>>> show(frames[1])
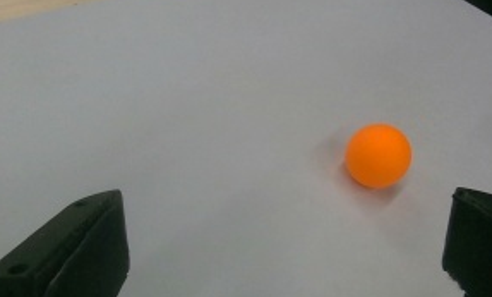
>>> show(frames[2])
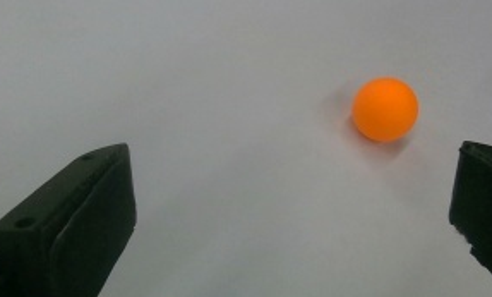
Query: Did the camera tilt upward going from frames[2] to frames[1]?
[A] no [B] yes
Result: [B]
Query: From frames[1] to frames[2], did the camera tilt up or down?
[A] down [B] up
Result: [A]
